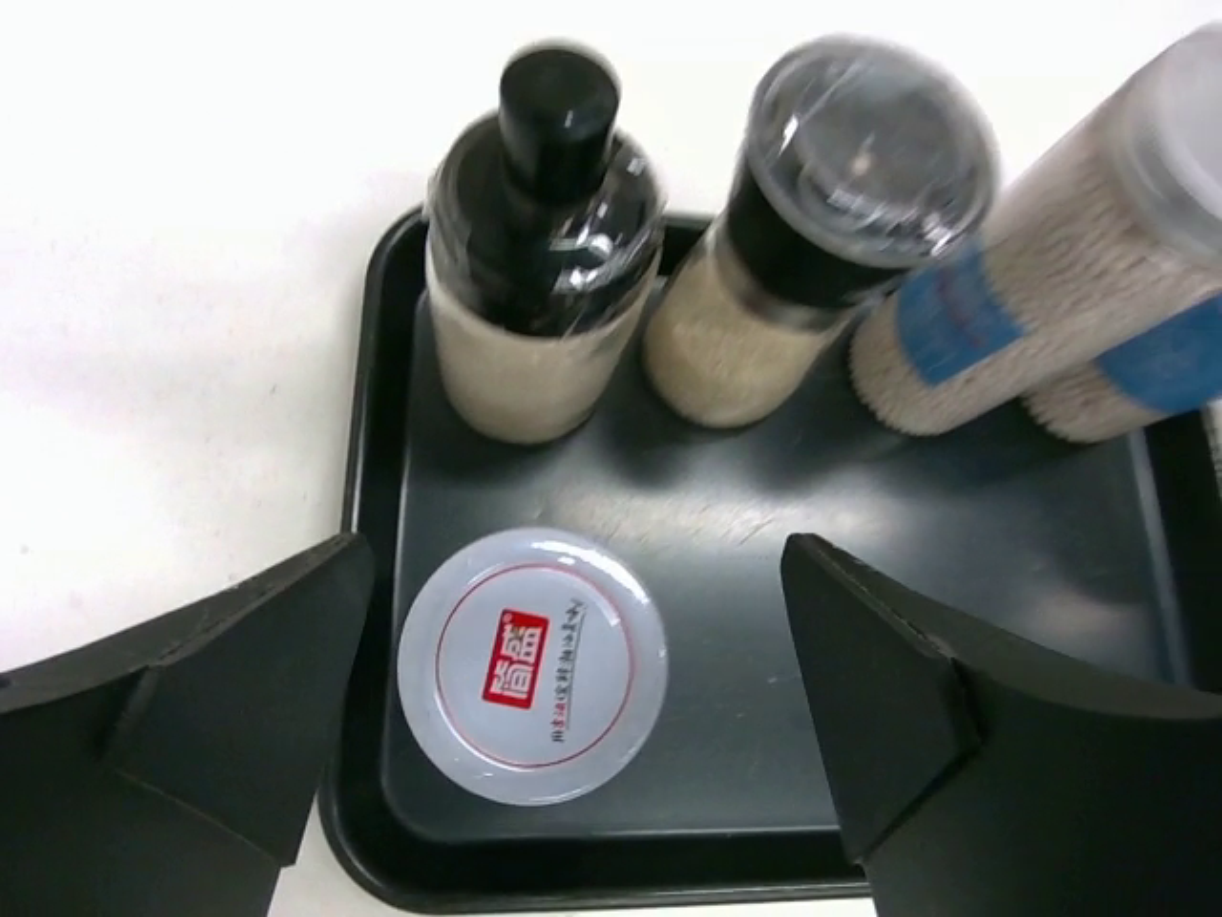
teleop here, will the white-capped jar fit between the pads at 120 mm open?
Yep
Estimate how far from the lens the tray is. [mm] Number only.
281
